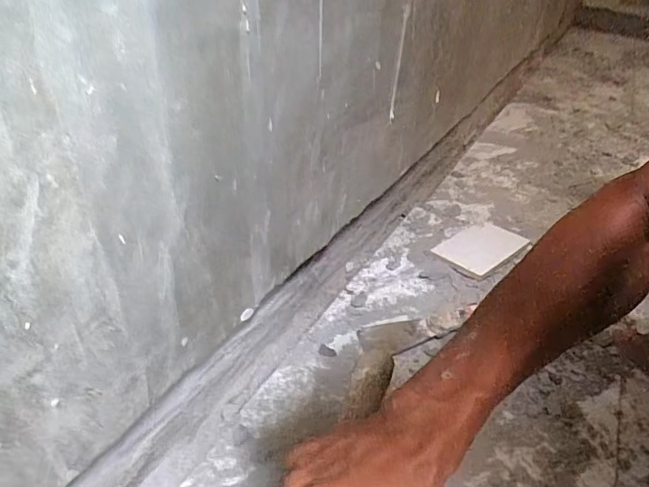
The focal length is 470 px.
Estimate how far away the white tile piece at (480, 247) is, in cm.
72.1
